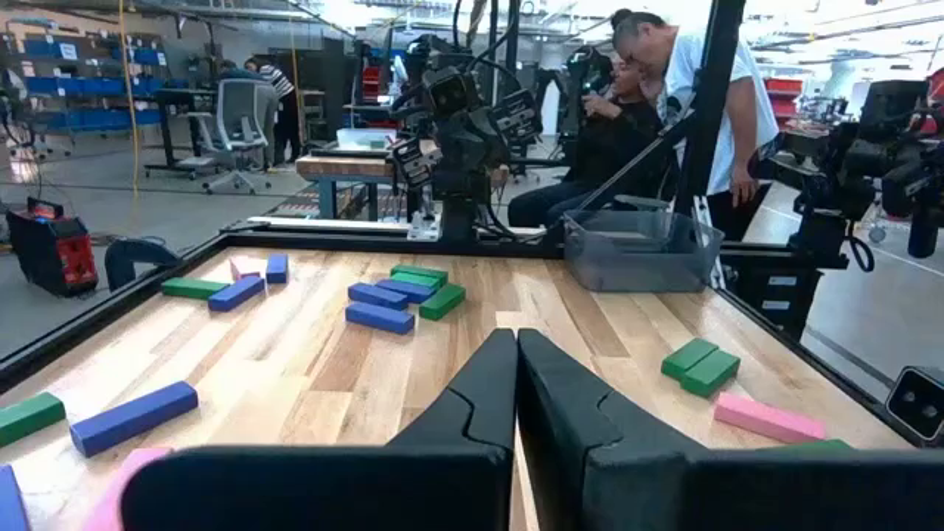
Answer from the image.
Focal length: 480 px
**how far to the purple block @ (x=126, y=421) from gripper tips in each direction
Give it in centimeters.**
left by 26.0cm, down by 16.1cm and forward by 18.3cm

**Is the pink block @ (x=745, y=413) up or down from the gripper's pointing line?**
down

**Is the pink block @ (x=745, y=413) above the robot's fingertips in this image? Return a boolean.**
false

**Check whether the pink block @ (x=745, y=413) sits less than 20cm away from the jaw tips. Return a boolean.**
false

